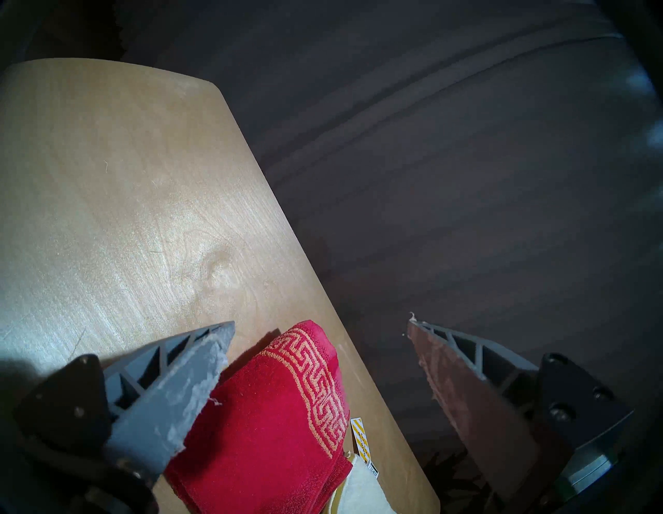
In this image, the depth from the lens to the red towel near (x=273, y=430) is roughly 7.2 in.
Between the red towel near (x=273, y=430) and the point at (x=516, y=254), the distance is 37.3 in.
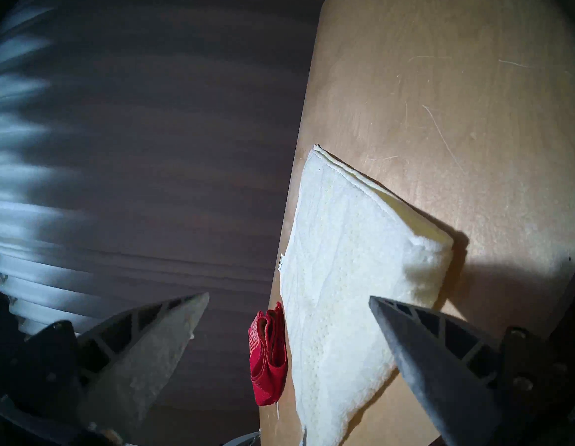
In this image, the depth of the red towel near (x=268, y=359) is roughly 18.0 in.
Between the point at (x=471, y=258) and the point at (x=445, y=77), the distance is 4.3 in.
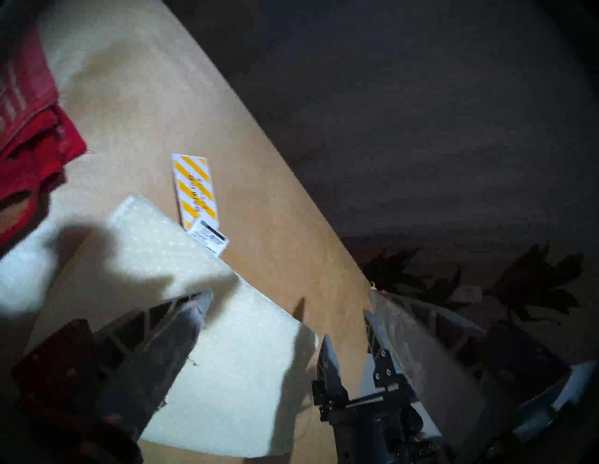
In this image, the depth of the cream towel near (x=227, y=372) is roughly 8.3 in.
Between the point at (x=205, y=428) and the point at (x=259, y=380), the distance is 3.0 in.
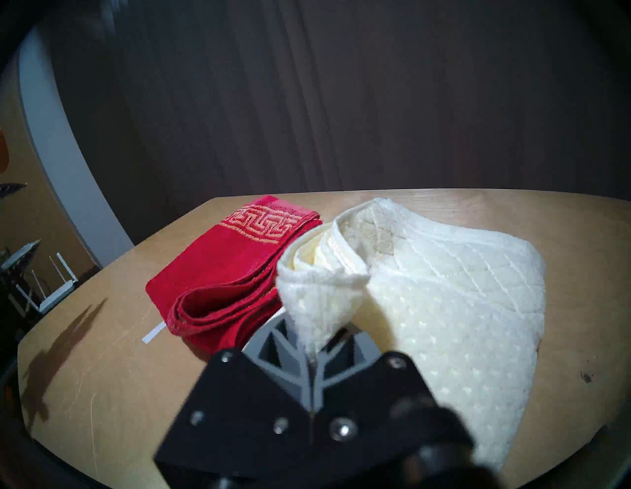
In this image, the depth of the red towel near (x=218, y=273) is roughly 9.5 in.
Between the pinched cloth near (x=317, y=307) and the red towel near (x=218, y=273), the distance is 7.0 in.
